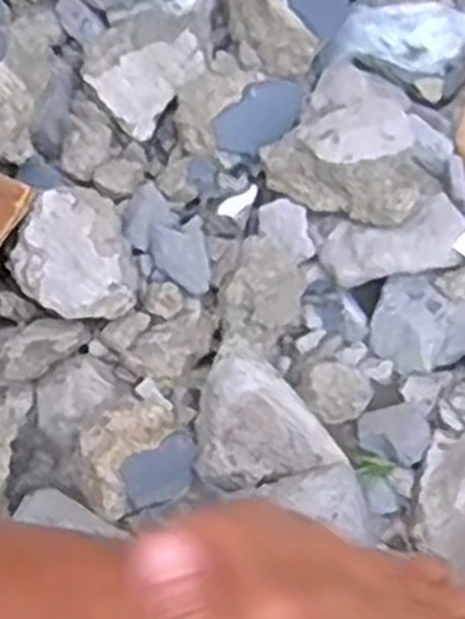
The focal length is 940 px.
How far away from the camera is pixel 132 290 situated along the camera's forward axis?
2.318 ft

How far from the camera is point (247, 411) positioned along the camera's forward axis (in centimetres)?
66.0

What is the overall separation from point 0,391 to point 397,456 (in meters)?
0.293

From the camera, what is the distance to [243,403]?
0.660 m

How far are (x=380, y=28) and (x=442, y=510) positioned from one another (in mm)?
421

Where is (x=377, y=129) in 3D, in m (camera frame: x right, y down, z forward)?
(0.108, -0.133, 0.736)

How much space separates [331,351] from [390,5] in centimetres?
31.2

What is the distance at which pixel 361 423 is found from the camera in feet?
2.313

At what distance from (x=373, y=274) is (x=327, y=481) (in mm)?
184

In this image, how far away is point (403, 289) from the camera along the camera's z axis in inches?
28.92

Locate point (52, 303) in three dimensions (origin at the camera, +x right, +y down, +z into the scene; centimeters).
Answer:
(-13.0, -0.3, 68.1)

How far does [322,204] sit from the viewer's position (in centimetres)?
75.0

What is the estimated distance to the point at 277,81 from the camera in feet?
2.602

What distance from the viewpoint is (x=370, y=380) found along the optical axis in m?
0.725

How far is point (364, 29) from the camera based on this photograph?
0.841 m

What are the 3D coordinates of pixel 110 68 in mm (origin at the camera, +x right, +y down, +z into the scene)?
(-103, -198, 809)

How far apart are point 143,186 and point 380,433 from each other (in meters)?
0.266
